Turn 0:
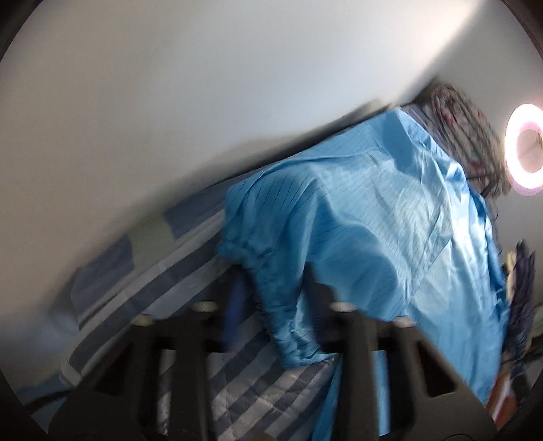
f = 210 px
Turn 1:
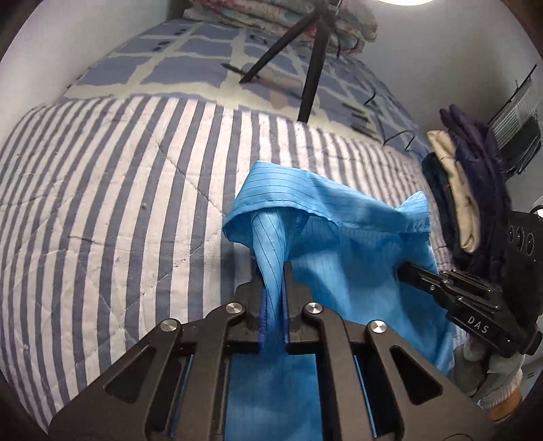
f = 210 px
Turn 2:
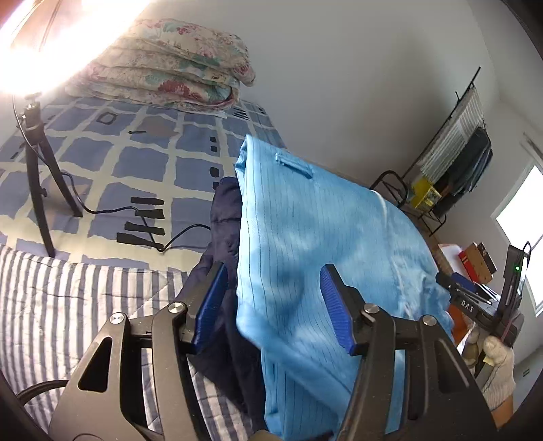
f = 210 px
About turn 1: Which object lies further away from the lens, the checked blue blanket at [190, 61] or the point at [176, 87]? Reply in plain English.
When the checked blue blanket at [190, 61] and the point at [176, 87] are compared by camera distance, the farther is the checked blue blanket at [190, 61].

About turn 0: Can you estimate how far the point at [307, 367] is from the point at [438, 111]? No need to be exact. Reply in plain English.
Between the point at [438, 111] and the point at [307, 367], the distance is 126 cm.

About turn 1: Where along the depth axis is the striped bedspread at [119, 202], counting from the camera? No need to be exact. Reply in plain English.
In camera coordinates, the striped bedspread at [119, 202] has a depth of 12 cm.

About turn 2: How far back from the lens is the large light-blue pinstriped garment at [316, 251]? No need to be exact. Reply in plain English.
The distance between the camera and the large light-blue pinstriped garment at [316, 251] comes out to 14 cm.

